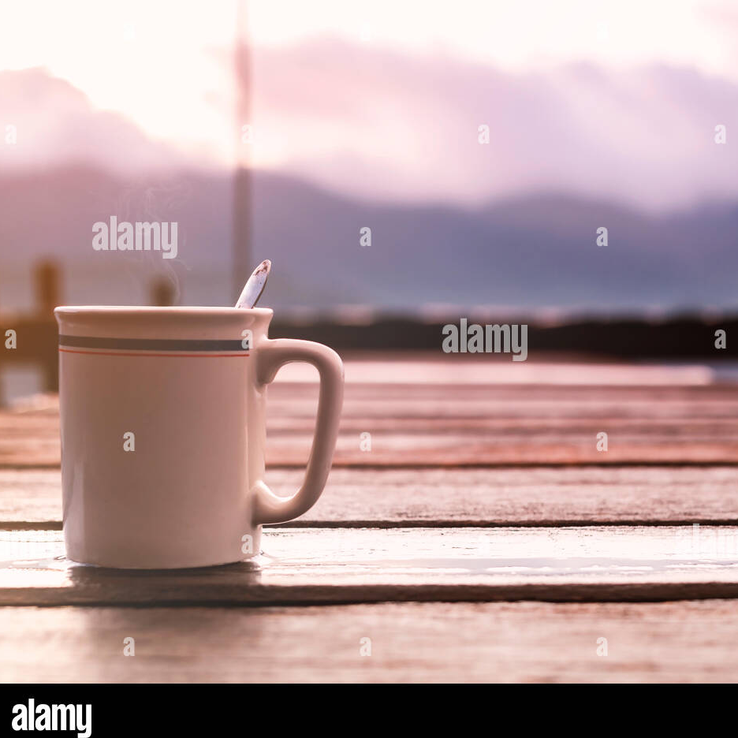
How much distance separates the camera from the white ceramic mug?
49.2 cm.
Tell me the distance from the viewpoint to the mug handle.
50.9 cm from the camera.
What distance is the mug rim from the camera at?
48.7 cm.
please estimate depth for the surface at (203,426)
I'd estimate 49.5 cm.
